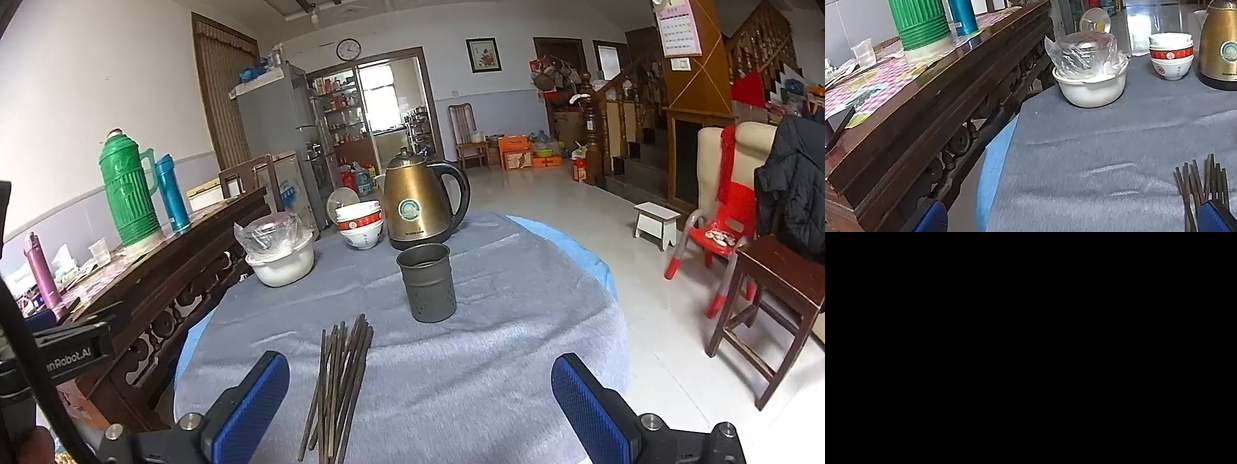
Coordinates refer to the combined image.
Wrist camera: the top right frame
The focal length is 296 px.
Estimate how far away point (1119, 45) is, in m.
2.934
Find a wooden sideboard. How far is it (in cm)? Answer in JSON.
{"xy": [903, 123], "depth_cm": 40.2}
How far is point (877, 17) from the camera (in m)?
1.296
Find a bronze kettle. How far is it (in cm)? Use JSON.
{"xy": [1232, 44], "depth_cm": 58.6}
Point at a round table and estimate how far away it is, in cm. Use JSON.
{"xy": [1095, 220], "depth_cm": 40.4}
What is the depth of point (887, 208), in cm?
35.2
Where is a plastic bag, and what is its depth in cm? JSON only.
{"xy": [1084, 57], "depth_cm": 62.1}
